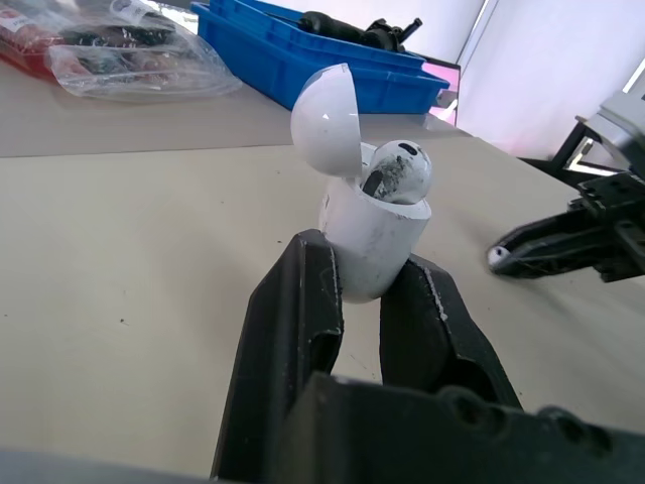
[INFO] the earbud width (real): 12 millimetres
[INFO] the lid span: 20 millimetres
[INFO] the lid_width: 13 millimetres
